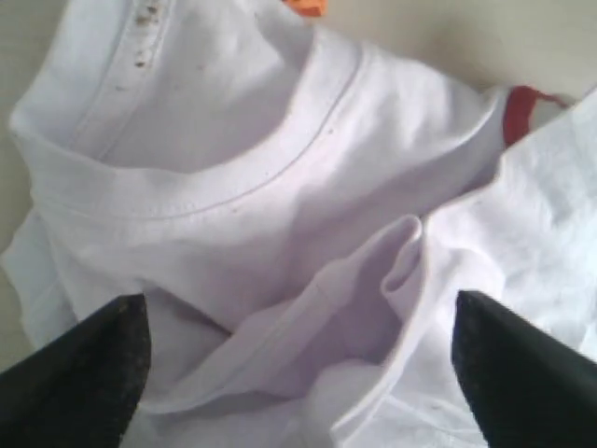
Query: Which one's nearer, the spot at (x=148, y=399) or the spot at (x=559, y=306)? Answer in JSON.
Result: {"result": "spot at (x=148, y=399)"}
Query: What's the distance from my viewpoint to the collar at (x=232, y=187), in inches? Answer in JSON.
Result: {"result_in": 5.4}
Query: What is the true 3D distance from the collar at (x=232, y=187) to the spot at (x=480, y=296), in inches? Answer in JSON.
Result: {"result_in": 2.9}
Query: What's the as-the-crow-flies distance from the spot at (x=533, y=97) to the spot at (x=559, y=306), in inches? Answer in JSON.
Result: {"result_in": 4.1}
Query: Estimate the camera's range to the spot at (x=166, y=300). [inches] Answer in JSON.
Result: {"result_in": 5.8}
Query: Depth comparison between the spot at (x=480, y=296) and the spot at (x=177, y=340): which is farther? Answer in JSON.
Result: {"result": "spot at (x=177, y=340)"}
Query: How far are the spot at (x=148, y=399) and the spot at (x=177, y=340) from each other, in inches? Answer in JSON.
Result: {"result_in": 0.8}
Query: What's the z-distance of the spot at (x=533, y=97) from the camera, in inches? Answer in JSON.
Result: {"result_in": 7.4}
